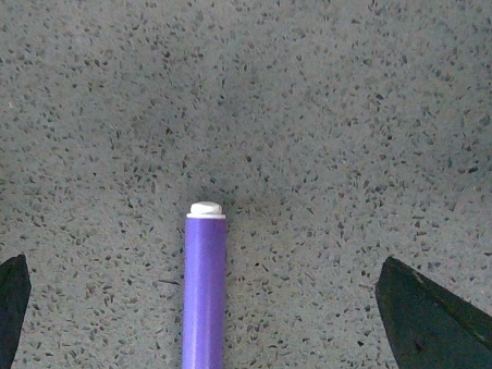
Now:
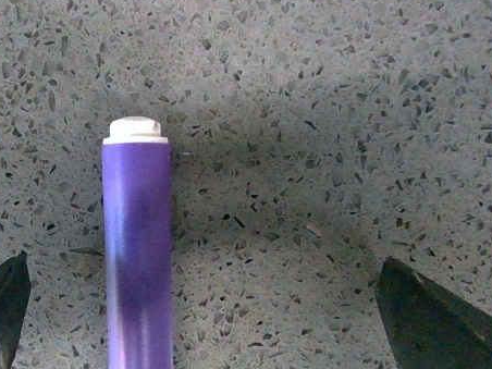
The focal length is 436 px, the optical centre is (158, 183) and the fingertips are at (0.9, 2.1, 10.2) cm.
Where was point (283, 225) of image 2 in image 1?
[291, 271]
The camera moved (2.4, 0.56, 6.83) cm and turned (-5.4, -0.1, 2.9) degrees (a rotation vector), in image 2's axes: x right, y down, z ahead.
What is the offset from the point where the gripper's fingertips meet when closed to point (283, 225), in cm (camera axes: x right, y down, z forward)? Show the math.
Match in image 1: (291, 271)
Lens distortion: small, but the parallax is too slight for a reliable depth
Estimated depth ≈ 10.6 cm
Right of the camera = (x - centre x) * depth / focal length = (283 - 158) * 10.6 / 436 = 3.0 cm
Down from the camera = (y - centre y) * depth / focal length = (225 - 183) * 10.6 / 436 = 1.0 cm
From the fingertips = (right, down, depth) - fingertips = (3.0, 1.0, 10.6) - (0.9, 2.1, 10.2) = (2.1, -1.1, 0.4) cm
Between the fingers? maybe
